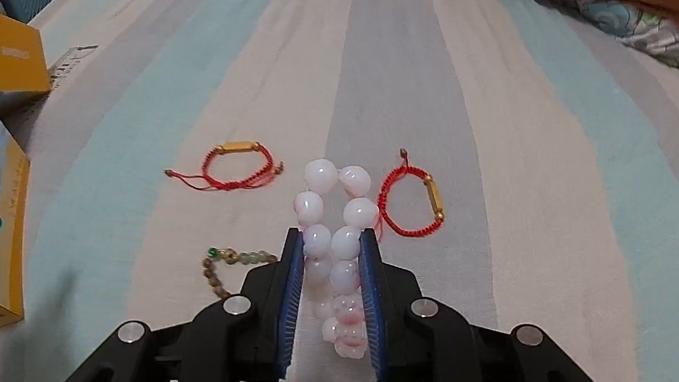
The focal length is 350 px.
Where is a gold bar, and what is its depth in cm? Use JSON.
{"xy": [229, 145], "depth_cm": 32.9}
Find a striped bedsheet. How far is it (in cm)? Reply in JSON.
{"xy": [607, 191], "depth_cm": 27.9}
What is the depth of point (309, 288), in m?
0.113
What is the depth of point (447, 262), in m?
0.252
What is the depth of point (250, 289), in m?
0.083
